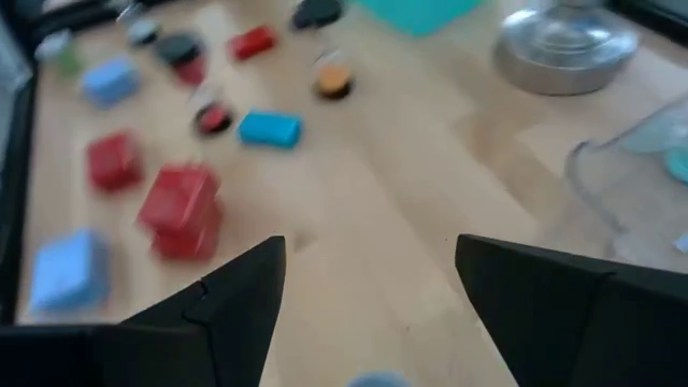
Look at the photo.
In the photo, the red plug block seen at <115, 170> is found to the left of the gripper.
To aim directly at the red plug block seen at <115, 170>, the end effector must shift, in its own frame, down.
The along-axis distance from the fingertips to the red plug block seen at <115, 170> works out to 23cm.
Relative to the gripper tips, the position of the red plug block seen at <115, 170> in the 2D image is higher.
